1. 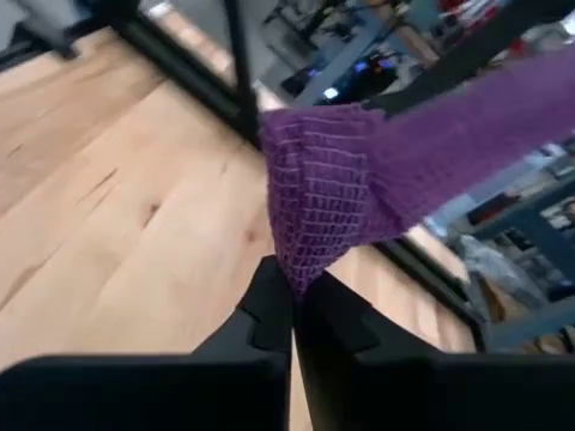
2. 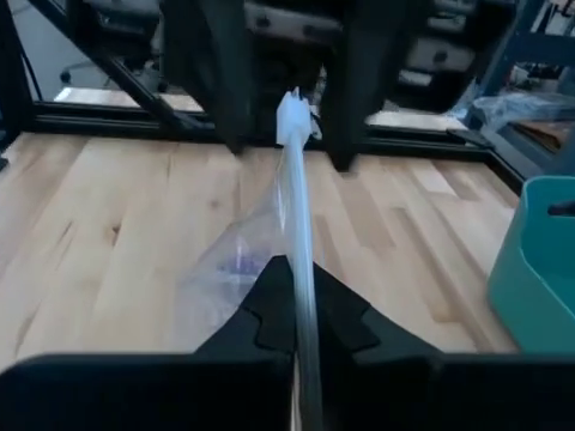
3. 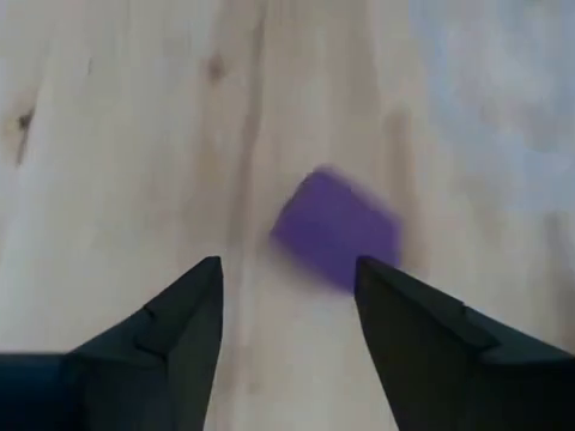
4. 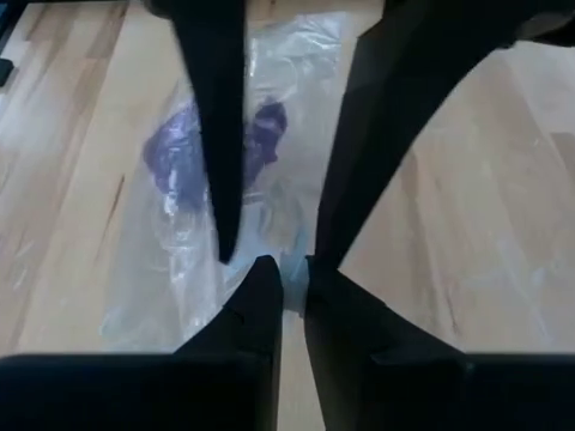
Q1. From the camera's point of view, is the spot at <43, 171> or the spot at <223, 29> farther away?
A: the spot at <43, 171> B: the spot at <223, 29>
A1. A

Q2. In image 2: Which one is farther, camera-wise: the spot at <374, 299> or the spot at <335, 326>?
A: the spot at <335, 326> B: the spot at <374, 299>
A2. B

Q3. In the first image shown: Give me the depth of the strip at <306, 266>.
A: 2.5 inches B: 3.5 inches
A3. B

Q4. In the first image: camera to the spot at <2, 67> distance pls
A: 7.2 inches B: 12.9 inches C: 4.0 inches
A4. B

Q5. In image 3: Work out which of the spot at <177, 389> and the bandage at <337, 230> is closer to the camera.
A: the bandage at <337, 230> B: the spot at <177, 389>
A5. B

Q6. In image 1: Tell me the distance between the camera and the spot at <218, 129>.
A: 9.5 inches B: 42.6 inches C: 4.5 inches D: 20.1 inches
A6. D

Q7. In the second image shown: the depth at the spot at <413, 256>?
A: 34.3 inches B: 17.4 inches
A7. B

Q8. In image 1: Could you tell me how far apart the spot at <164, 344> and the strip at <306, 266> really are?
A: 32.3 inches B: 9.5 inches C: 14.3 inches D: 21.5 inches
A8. B

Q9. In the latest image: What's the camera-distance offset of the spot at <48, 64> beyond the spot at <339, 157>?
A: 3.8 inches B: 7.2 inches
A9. B

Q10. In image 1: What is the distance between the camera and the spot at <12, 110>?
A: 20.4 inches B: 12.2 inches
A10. B

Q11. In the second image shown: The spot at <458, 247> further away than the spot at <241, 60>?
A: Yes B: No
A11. A

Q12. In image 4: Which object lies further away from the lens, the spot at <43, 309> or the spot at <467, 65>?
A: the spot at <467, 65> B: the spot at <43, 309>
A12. B

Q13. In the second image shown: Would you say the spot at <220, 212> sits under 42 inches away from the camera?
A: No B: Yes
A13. B

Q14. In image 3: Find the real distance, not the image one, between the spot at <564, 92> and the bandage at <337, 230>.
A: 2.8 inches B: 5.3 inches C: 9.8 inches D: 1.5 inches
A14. C

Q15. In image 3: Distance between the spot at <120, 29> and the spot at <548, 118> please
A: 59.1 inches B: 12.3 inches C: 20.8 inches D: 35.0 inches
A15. B

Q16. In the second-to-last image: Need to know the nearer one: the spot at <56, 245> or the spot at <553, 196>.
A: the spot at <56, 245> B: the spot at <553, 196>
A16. A

